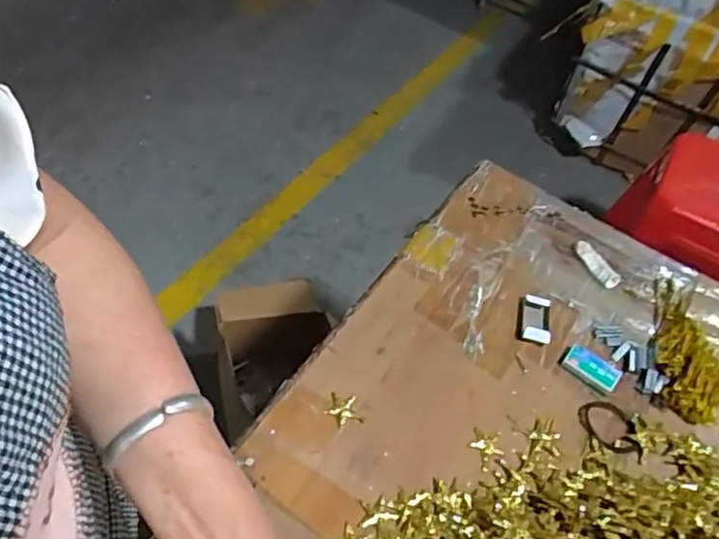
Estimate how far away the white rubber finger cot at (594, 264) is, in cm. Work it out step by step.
Edges: (575, 243), (616, 286)
True size ~ 7.1 cm
Apparent size = sqrt((616 - 575)**2 + (286 - 243)**2) = 59 px
Focal length ~ 620 px
Depth = focal length * true size / apparent size = 620 * 7.1 / 59 = 74.6 cm
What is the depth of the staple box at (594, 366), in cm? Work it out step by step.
Edges: (564, 352), (617, 385)
True size ~ 6.4 cm
Apparent size = sqrt((617 - 564)**2 + (385 - 352)**2) = 62 px
Depth = focal length * true size / apparent size = 620 * 6.4 / 62 = 64.0 cm
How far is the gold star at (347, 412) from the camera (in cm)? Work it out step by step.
Edges: (331, 394), (363, 422)
True size ~ 4.1 cm
Apparent size = sqrt((363 - 331)**2 + (422 - 394)**2) = 43 px
Depth = focal length * true size / apparent size = 620 * 4.1 / 43 = 59.1 cm
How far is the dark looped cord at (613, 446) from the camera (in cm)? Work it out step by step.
Edges: (577, 411), (642, 448)
True size ~ 7.2 cm
Apparent size = sqrt((642 - 577)**2 + (448 - 411)**2) = 75 px
Depth = focal length * true size / apparent size = 620 * 7.2 / 75 = 59.5 cm
